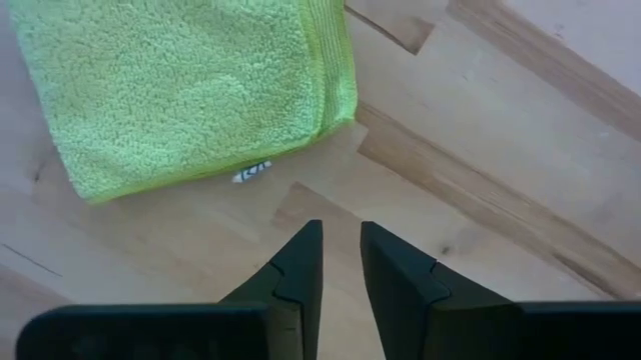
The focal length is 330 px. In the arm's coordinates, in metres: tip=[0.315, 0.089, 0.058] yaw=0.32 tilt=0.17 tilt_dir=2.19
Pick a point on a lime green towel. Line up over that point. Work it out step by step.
Lime green towel: pixel (192, 86)
Going straight down, the gripper lands at: (344, 188)
Error right in the image: about -0.076 m
Error up in the image: about 0.053 m
Image right, in the arm's axes = (cos(yaw), sin(yaw)) = (cos(0.32), sin(0.32)) = (0.949, 0.315)
Image up, in the arm's axes = (-sin(yaw), cos(yaw)) = (-0.315, 0.949)
Move = error right * image right + error up * image up = -0.076 * (0.949, 0.315) + 0.053 * (-0.315, 0.949) = (-0.089, 0.026) m
Goal = tip + move = (0.315, 0.089) + (-0.089, 0.026) = (0.226, 0.115) m
Distance to move = sqrt((-0.089)^2 + 0.026^2) = 0.093 m
Lined up to begin with (within 0.02 m)? 0.093 >= 0.02, so no
